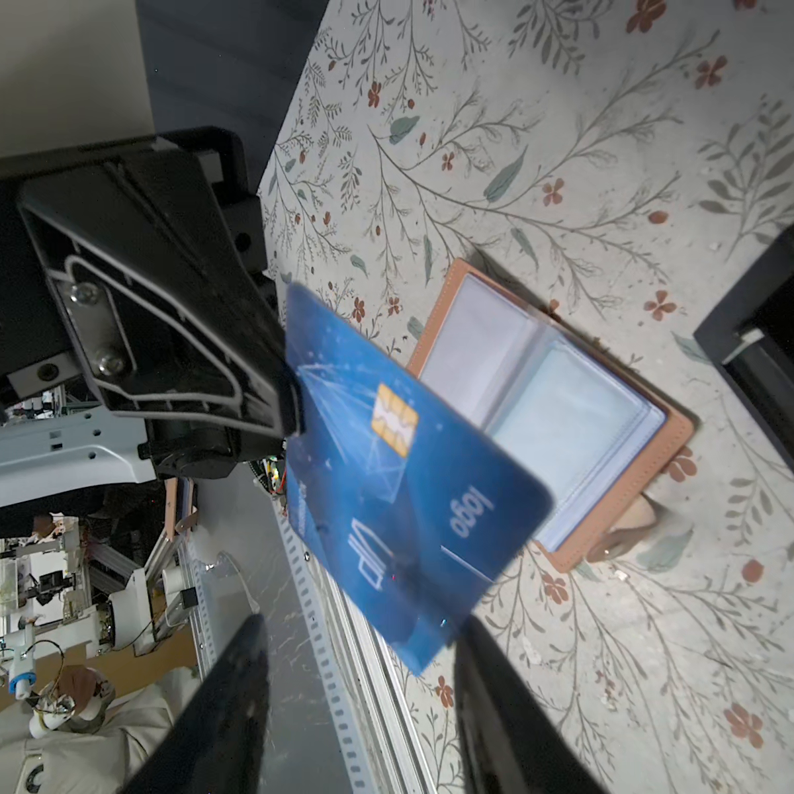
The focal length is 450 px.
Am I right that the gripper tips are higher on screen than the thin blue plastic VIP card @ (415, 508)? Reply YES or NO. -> NO
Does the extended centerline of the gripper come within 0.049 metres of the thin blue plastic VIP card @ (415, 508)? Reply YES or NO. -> YES
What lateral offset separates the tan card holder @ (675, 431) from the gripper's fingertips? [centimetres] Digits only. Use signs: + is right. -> 14.1
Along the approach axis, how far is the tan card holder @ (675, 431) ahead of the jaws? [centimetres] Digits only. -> 11.4
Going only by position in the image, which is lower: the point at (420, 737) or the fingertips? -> the point at (420, 737)
